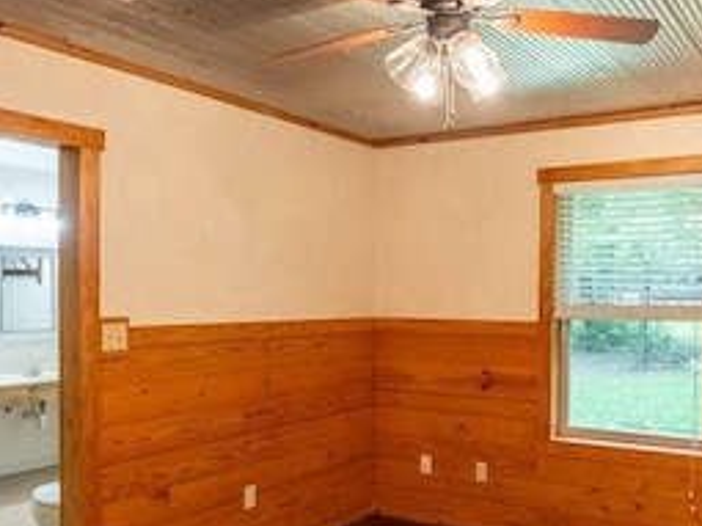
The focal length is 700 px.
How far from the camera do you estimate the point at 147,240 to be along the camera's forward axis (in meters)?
3.37

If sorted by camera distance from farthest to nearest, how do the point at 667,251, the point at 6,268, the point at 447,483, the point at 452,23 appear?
the point at 6,268
the point at 447,483
the point at 667,251
the point at 452,23

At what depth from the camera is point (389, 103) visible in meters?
3.74

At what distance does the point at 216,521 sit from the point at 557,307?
2115 mm

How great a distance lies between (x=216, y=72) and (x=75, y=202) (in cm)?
85

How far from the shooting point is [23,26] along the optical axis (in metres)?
2.96

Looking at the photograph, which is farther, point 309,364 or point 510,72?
point 309,364

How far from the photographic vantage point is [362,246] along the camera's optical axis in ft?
15.0

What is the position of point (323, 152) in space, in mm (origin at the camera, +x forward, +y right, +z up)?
(4333, -112, 643)

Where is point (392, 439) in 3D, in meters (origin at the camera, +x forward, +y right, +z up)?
(4.45, 0.30, -1.14)

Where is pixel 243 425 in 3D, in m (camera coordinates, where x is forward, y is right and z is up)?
(3.73, -0.51, -0.85)

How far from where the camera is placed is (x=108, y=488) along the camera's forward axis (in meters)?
3.15

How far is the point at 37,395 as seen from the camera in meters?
5.67

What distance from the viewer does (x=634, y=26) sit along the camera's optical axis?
6.01 ft

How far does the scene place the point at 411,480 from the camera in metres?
4.35

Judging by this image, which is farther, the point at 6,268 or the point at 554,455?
the point at 6,268

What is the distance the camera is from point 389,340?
178 inches

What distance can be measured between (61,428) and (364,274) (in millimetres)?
1998

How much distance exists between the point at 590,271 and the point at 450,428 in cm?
129

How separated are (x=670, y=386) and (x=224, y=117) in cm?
272

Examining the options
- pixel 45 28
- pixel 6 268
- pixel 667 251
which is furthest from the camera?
pixel 6 268

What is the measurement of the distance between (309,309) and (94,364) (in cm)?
133
